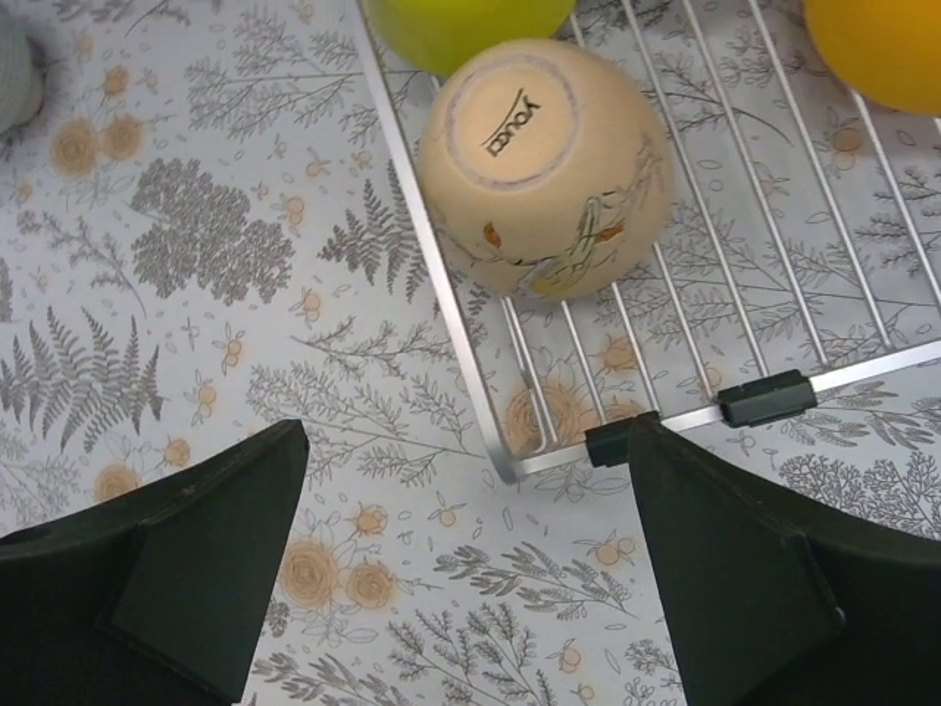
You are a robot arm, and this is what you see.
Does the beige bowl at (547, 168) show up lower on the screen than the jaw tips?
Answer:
No.
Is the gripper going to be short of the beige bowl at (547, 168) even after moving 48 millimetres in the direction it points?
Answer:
Yes.
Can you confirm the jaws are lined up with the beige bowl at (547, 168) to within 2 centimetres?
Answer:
No.
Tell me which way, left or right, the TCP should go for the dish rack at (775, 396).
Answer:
right
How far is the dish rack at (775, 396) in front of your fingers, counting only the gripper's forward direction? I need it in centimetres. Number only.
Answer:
4.0
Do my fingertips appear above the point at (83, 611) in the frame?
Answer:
Yes.
